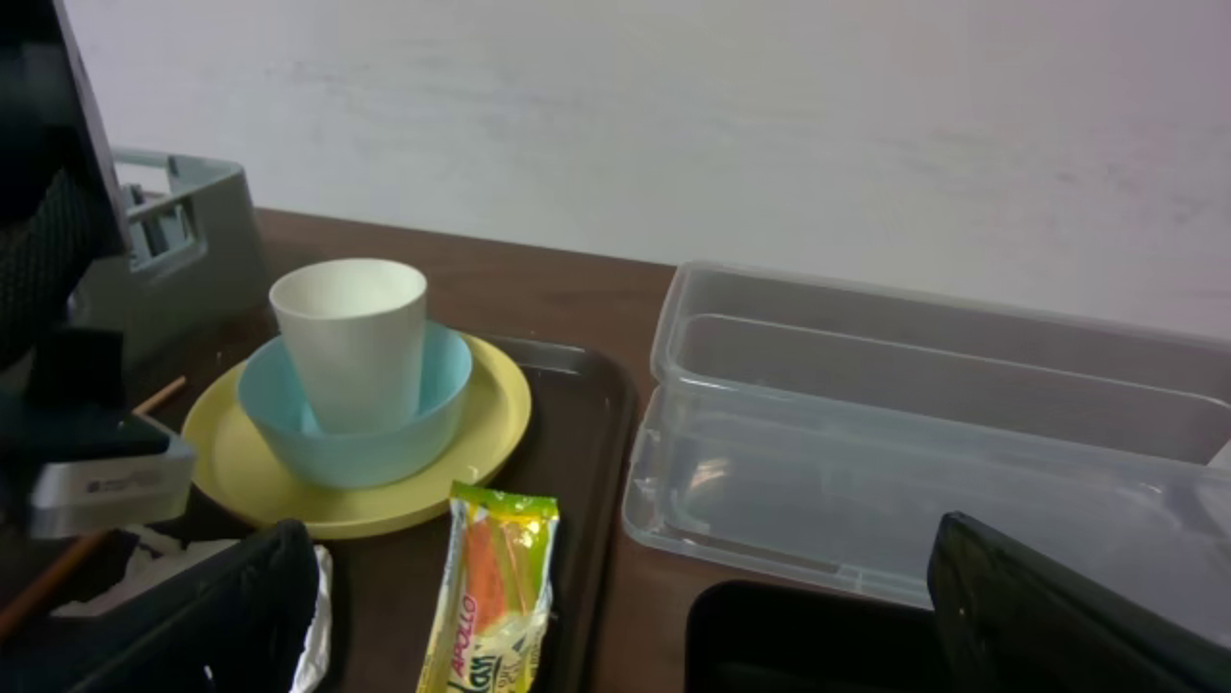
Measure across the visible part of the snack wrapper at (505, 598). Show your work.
Real size ≈ 4.5 cm
Edge pixels: (440, 587), (548, 606)
Apparent size = sqrt((548 - 440)^2 + (606 - 587)^2) = 110 px
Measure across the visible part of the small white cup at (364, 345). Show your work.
Real size ≈ 6.3 cm
Edge pixels: (287, 345), (422, 345)
Apparent size = 422 - 287 = 135 px
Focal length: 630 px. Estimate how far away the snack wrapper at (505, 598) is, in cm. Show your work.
Distance = focal length * real size / apparent size = 630 * 4.5 / 110 = 25.8 cm
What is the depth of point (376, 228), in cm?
63.1
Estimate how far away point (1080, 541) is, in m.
0.267
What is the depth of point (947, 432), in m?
0.246
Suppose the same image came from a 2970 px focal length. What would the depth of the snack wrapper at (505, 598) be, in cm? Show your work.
Distance = focal length * real size / apparent size = 2970 * 4.5 / 110 = 121.5 cm
